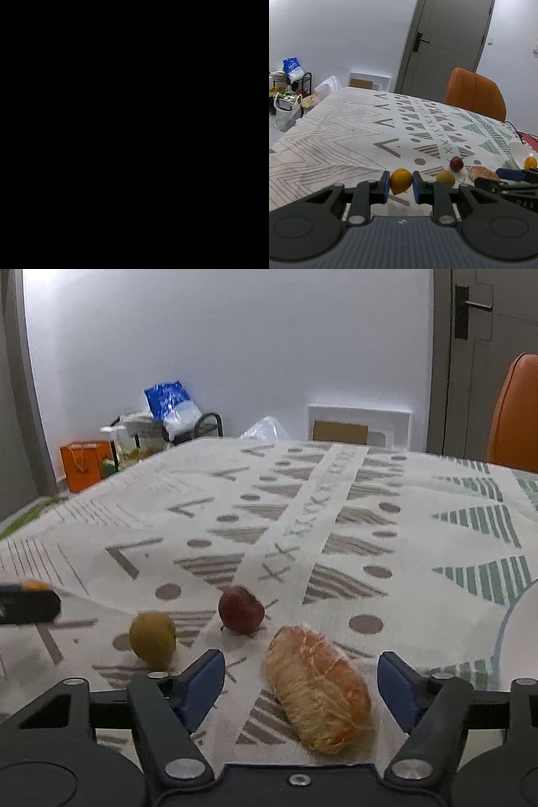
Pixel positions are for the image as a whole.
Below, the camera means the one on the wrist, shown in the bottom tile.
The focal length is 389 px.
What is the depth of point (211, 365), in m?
1.659
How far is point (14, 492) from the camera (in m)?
2.070
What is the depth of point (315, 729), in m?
0.145
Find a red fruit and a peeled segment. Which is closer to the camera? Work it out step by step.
Red fruit: pixel (241, 609), depth ≈ 19.8 cm
Peeled segment: pixel (318, 703), depth ≈ 15.0 cm
Depths: 15.0 < 19.8
Answer: peeled segment
